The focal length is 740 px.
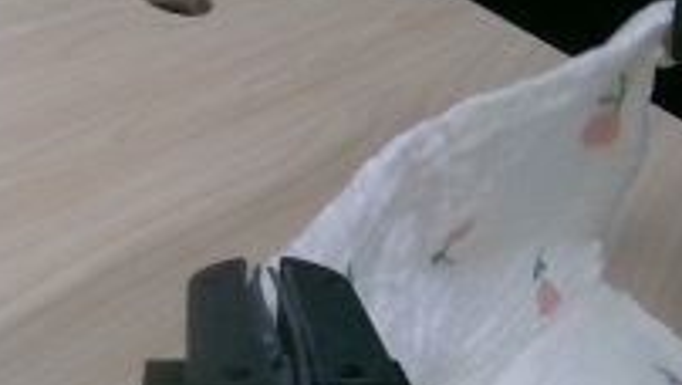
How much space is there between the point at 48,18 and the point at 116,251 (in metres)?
0.18

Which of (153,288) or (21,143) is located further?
(21,143)

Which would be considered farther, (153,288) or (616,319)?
(616,319)

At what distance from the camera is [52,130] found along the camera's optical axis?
32.0 cm

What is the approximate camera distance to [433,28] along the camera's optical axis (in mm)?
557

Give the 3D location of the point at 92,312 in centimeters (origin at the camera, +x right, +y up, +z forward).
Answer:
(-8.9, -4.3, 25.1)

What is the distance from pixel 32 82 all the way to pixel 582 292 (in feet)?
0.92

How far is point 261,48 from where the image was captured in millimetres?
447

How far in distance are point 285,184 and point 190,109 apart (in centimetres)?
6.5

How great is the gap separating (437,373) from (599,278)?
144mm

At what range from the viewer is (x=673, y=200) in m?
0.48

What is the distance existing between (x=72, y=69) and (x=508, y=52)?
326 mm

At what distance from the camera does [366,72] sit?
0.47 meters

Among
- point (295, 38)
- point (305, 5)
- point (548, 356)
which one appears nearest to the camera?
point (548, 356)

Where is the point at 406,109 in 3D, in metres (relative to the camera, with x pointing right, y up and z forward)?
(0.036, 0.047, 0.452)

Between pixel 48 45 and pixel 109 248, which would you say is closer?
pixel 109 248

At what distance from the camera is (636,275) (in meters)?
0.40

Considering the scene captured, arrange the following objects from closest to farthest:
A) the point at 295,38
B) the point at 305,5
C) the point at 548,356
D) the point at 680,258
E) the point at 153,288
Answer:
the point at 153,288, the point at 548,356, the point at 680,258, the point at 295,38, the point at 305,5

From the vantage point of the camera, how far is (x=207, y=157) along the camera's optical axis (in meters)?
0.35

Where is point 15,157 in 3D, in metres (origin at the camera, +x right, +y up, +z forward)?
(-0.138, 0.016, 0.297)

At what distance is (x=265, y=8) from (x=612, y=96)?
269mm

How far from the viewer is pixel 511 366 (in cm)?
31.0

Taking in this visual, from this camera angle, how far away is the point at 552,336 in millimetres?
335
